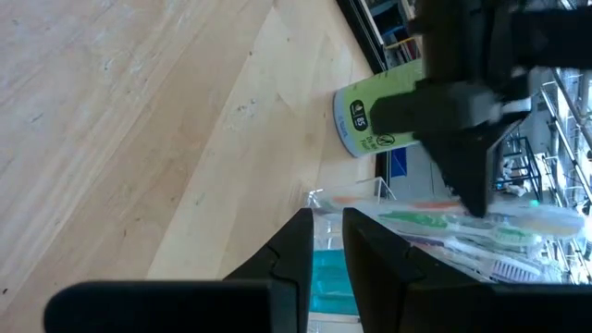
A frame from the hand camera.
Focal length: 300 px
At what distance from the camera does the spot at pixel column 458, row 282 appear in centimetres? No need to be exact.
6 centimetres
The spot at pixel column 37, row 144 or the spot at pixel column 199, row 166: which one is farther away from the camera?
The spot at pixel column 199, row 166
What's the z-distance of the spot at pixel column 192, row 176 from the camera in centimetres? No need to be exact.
20 centimetres
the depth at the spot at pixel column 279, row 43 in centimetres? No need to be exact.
33 centimetres
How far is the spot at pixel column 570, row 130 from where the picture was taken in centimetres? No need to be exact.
410 centimetres
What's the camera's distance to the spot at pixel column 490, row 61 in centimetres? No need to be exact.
17 centimetres
